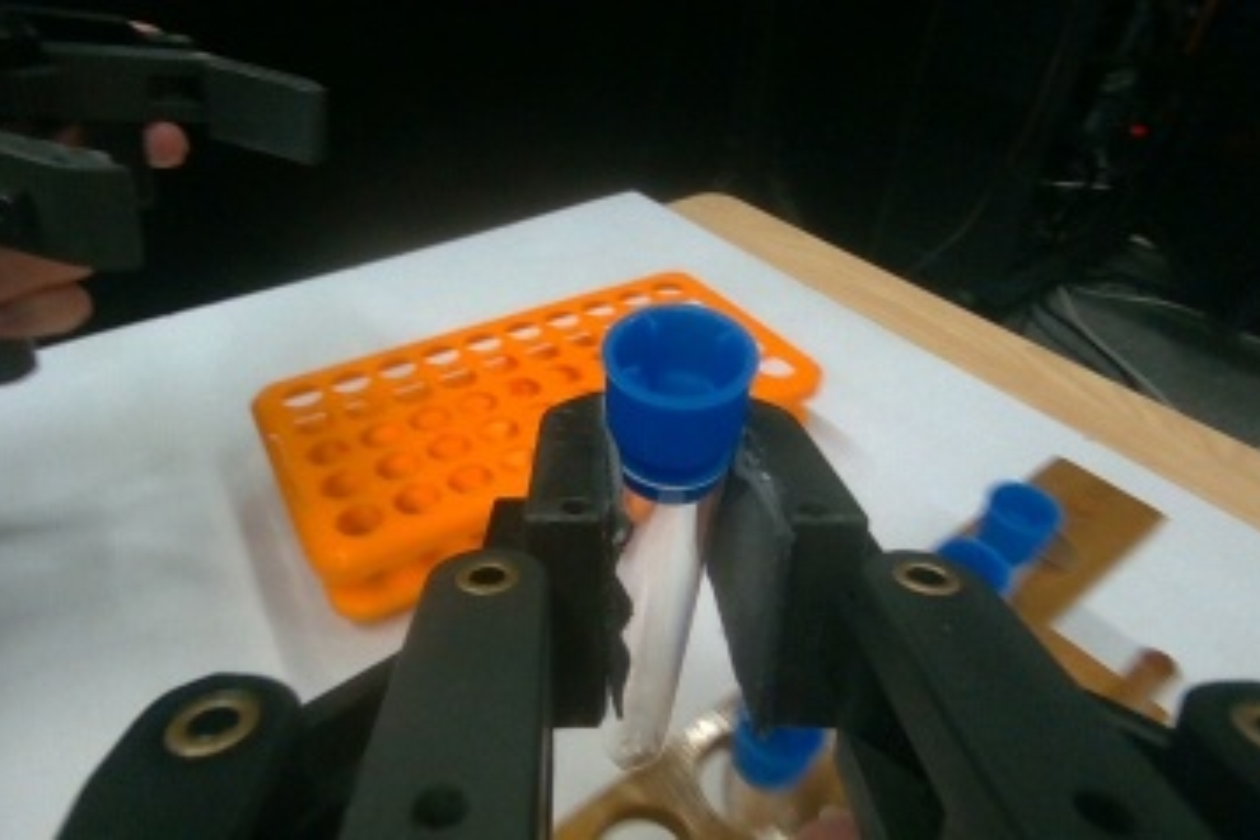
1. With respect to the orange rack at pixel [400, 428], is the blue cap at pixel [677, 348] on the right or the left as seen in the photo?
right
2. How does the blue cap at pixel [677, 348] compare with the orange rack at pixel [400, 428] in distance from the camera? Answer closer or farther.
closer
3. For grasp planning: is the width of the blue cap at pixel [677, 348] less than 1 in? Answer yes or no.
yes
